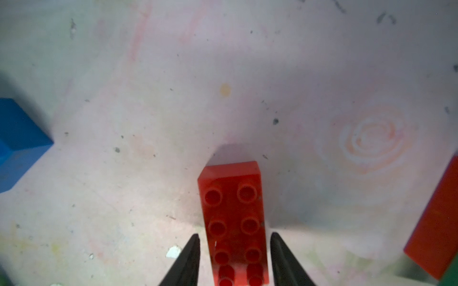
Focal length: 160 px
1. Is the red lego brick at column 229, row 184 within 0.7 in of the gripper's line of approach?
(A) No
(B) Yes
(A)
